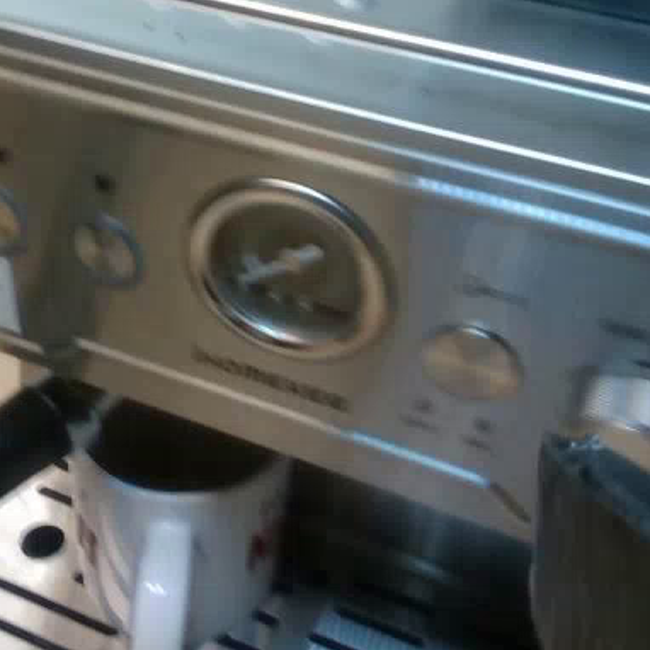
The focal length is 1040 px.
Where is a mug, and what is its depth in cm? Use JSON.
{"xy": [177, 501], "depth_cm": 34.2}
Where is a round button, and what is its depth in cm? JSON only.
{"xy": [468, 361], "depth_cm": 21.7}
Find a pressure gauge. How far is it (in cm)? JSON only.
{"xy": [286, 267], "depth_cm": 22.3}
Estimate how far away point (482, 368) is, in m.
0.216
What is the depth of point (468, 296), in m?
0.207
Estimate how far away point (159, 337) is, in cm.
25.1
